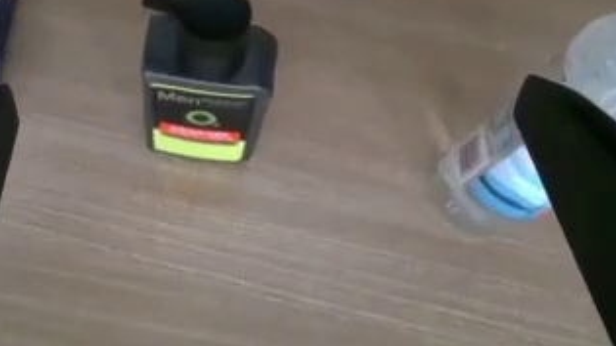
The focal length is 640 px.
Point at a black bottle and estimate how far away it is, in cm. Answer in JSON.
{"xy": [208, 61], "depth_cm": 29.5}
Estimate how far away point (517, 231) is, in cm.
38.8
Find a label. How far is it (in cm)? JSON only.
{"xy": [204, 118], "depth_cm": 33.5}
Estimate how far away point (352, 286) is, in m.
0.367
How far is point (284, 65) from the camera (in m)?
0.419
